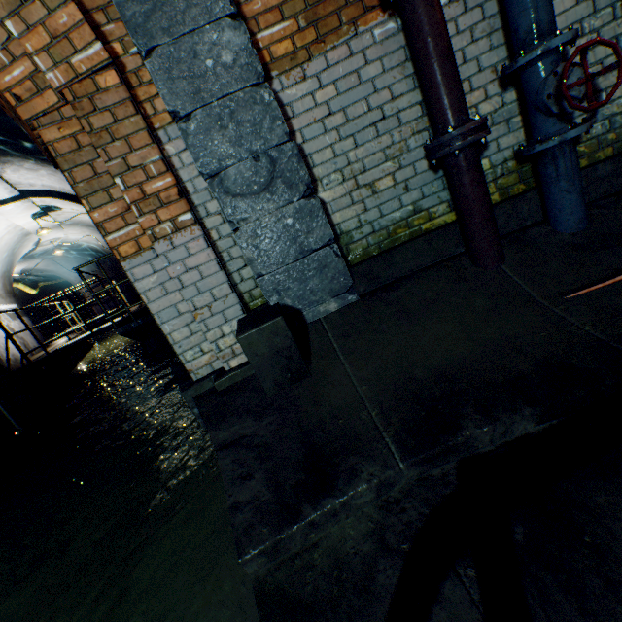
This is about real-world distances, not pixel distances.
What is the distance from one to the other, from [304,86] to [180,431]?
3.00 metres

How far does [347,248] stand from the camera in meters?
2.54

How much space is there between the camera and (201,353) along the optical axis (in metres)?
2.58

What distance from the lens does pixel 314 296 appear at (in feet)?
7.93

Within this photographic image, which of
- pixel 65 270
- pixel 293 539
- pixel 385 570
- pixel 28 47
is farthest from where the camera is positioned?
pixel 65 270

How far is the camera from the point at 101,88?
6.43ft

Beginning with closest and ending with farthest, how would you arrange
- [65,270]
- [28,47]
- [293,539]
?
[293,539]
[28,47]
[65,270]

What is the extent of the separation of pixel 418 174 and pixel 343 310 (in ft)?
3.93

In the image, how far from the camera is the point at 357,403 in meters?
1.80

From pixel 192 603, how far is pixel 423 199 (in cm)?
279

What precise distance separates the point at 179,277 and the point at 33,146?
19.0 ft

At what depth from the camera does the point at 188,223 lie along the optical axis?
222 centimetres

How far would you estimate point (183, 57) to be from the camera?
193cm

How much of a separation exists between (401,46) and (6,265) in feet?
47.1

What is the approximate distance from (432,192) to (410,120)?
55 cm

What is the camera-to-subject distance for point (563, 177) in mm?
2031

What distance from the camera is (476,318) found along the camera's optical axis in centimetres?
199

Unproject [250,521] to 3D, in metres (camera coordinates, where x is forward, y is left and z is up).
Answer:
(1.40, 0.27, -0.95)

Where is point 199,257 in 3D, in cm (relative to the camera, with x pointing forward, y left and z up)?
(229, 82, 40)

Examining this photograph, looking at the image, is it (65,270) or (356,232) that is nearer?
(356,232)

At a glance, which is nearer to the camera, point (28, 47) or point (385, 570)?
point (385, 570)

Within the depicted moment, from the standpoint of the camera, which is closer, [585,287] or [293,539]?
[293,539]

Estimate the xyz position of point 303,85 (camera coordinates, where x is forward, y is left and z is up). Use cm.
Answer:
(221, 5, 161)
